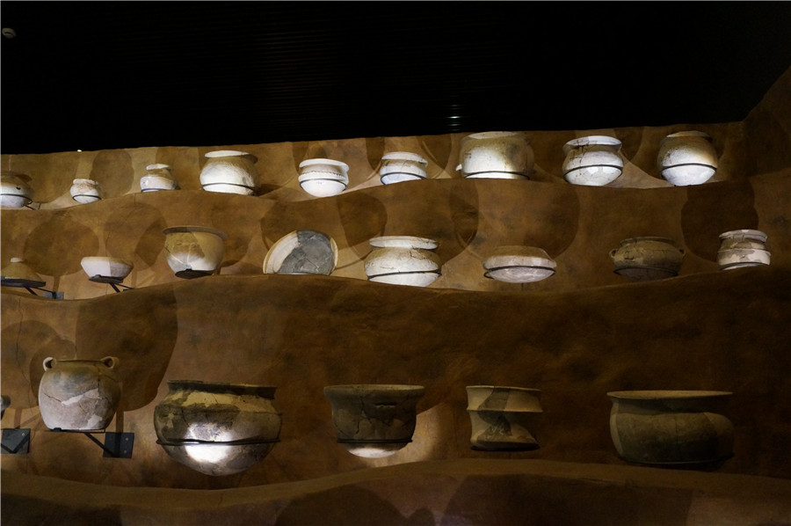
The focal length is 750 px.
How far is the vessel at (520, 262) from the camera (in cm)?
299.1
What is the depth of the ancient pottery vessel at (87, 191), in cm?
409.8
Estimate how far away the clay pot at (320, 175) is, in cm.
359.8
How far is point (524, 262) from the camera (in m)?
2.929
